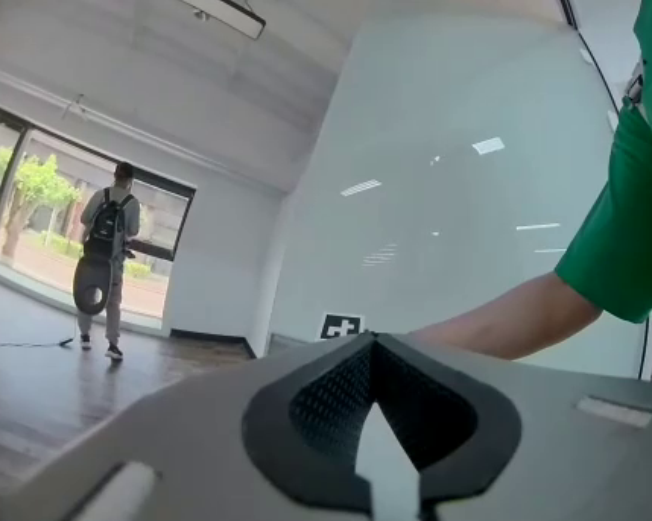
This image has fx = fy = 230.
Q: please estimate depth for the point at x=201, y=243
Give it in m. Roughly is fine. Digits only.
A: 2.6
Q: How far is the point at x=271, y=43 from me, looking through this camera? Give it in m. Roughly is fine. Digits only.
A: 1.8
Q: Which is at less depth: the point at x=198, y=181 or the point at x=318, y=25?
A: point at x=318, y=25
